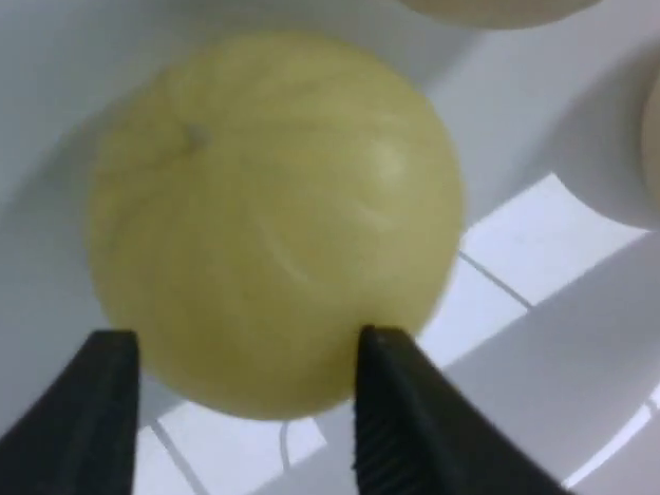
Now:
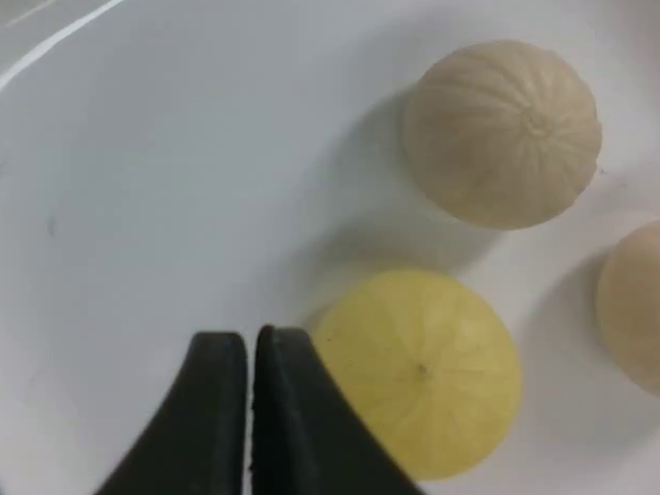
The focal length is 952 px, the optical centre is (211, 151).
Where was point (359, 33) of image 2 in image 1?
out of view
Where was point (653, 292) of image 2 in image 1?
out of view
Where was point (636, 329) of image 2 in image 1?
out of view
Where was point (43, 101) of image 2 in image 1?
out of view
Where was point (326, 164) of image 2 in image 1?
out of view
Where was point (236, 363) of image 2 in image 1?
on the gripper
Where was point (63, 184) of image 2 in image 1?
out of view
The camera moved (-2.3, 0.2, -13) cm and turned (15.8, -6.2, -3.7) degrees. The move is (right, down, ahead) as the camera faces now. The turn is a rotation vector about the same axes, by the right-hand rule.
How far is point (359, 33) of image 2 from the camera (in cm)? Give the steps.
In image 1: out of view, so can't triangulate
Depth ≈ 28.3 cm
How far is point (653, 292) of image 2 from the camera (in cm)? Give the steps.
In image 1: out of view, so can't triangulate
Depth ≈ 25.6 cm
